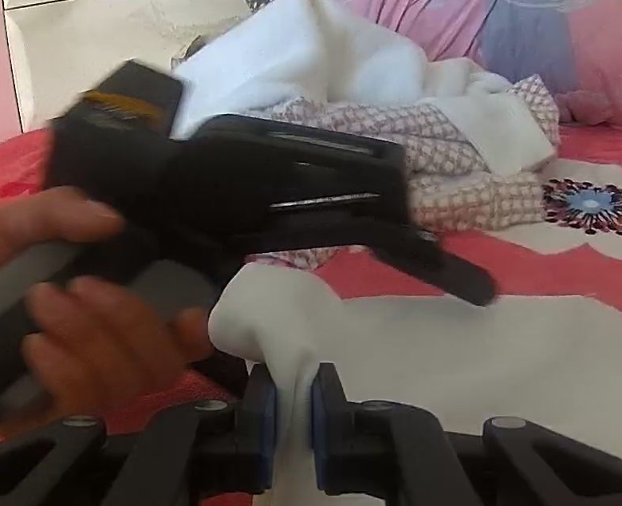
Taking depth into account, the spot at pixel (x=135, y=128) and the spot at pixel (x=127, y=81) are 1.8 inches apart.
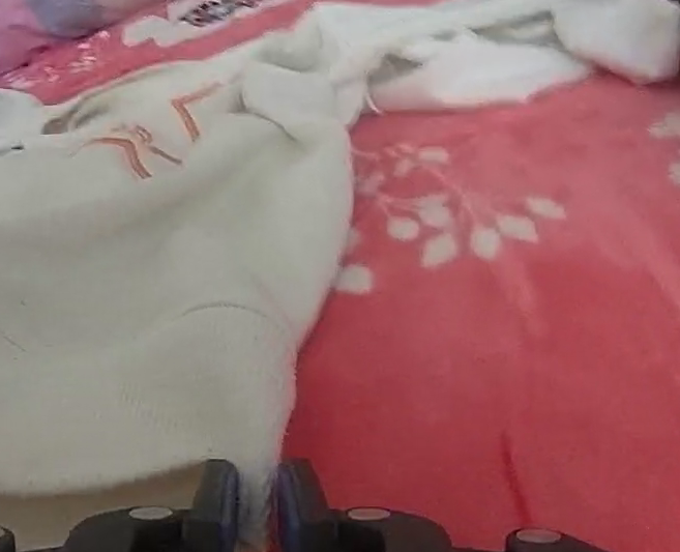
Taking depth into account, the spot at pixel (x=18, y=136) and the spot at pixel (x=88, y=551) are 20.0 inches apart.
